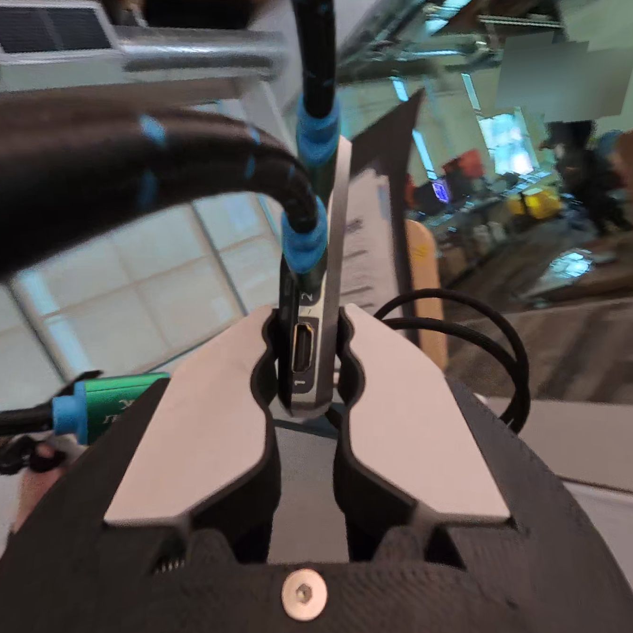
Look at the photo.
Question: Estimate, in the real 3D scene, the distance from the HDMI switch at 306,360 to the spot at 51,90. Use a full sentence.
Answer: Taking depth into account, the HDMI switch at 306,360 and the spot at 51,90 are 3.13 meters apart.

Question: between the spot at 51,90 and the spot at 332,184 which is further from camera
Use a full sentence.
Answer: Of the spot at 51,90 and the spot at 332,184, the more remote from the camera is the spot at 51,90.

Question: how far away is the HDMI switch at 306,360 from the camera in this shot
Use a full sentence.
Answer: The HDMI switch at 306,360 has a depth from the camera of 0.11 meters.

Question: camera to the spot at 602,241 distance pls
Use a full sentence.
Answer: In camera coordinates, the spot at 602,241 has a depth of 3.10 meters.

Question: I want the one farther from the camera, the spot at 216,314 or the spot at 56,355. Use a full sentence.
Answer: Of the spot at 216,314 and the spot at 56,355, the more distant from the viewpoint is the spot at 216,314.

